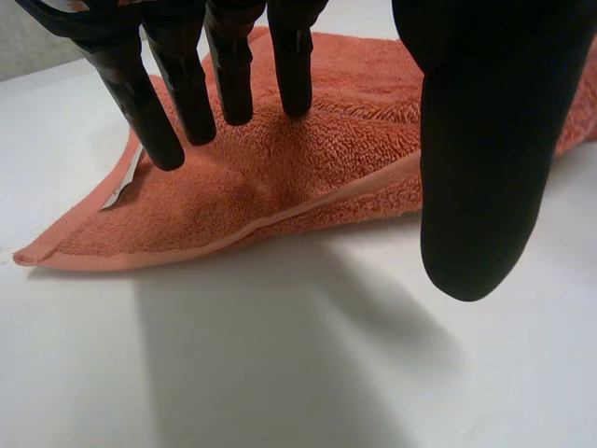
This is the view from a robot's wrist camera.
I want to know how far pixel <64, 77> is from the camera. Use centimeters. 54.2
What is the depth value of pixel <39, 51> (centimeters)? 61.4
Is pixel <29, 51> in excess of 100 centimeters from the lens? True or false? false
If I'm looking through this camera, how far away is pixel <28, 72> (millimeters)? 619
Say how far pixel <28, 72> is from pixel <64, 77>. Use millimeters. 141
